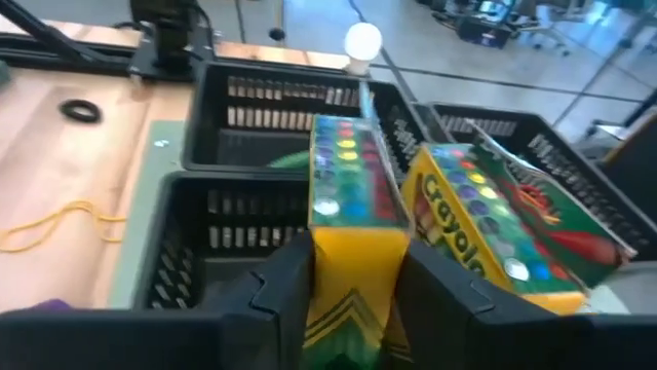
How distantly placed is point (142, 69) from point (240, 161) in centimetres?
41.3

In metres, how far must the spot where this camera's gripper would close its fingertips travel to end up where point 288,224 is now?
0.09

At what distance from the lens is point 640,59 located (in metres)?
4.25

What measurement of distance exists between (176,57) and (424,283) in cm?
60.0

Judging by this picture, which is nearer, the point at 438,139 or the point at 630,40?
the point at 438,139

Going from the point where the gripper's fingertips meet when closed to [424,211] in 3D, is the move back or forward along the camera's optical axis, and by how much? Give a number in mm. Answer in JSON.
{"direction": "forward", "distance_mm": 29}

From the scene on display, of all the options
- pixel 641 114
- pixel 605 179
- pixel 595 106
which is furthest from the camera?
pixel 595 106

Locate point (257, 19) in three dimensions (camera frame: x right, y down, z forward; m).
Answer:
(-0.626, -1.543, 3.032)

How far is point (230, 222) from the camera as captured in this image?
0.18m

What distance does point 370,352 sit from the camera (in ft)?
0.34

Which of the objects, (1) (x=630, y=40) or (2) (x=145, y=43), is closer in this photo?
(2) (x=145, y=43)

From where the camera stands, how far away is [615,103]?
337.4 cm

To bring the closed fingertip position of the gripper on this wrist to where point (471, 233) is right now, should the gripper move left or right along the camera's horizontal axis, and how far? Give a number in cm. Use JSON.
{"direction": "right", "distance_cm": 3.8}

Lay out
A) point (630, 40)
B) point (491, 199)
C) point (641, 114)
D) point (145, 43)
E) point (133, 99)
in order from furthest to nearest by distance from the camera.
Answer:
point (630, 40)
point (641, 114)
point (145, 43)
point (133, 99)
point (491, 199)

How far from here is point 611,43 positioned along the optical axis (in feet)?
13.63

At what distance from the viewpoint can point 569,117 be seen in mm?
2914

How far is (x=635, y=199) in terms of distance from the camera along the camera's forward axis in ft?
5.93

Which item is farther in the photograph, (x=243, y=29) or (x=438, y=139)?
(x=243, y=29)

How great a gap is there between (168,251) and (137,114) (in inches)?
16.71

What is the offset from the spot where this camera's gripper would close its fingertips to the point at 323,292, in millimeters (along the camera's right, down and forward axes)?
(-11, 11, -14)

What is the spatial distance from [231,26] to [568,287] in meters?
3.16

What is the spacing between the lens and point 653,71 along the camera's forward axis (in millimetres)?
4042

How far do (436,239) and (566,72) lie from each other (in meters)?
4.74

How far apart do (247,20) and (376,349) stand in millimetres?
3343

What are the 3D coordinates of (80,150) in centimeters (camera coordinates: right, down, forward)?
(-31.3, -4.7, 42.1)

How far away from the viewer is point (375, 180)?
0.346 ft

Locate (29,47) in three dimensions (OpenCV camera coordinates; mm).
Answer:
(-470, -221, 523)
